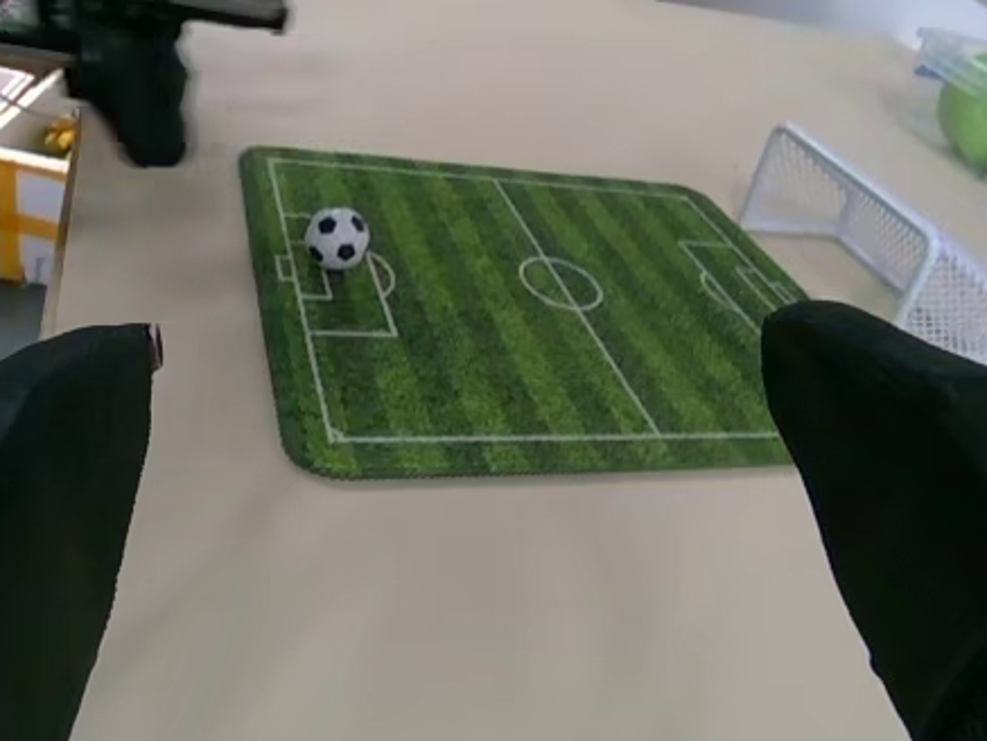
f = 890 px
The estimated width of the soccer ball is 0.9 in.
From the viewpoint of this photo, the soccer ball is 12.2 in away.
